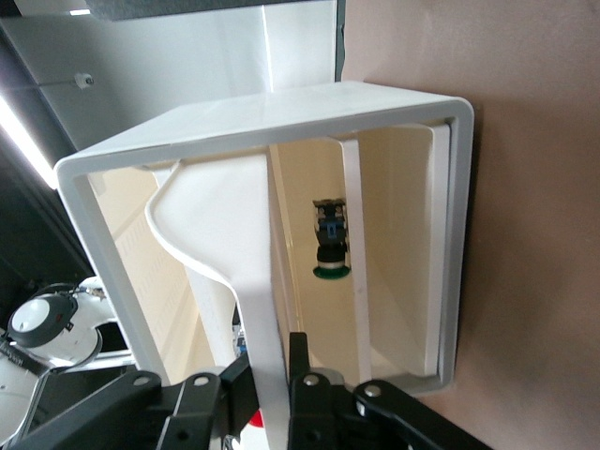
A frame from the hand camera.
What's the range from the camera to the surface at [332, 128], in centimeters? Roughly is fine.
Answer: 24 cm
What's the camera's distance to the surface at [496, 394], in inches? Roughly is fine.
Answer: 11 in
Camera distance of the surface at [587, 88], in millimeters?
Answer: 167 mm
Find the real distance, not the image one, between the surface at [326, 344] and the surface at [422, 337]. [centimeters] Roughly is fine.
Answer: 10 cm
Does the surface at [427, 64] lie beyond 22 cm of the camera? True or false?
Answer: true
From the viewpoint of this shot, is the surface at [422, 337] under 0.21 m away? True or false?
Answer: false
